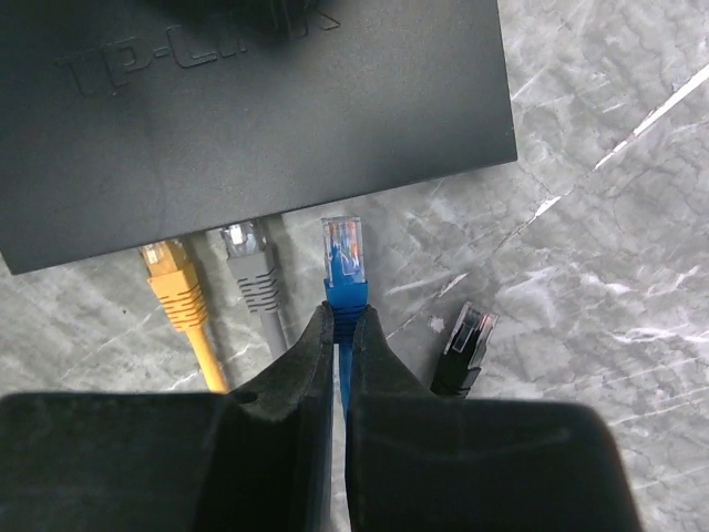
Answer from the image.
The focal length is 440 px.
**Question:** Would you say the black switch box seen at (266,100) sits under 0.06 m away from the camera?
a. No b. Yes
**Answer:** a

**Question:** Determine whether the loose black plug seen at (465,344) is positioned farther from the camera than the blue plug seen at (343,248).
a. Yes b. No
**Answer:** a

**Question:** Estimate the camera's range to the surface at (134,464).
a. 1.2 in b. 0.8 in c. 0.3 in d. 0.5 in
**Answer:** a

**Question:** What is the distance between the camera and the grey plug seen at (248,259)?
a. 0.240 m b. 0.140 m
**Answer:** b

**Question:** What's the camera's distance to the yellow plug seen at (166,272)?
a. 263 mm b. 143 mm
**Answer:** b

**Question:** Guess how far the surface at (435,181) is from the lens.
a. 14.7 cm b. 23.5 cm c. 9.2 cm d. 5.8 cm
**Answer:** a

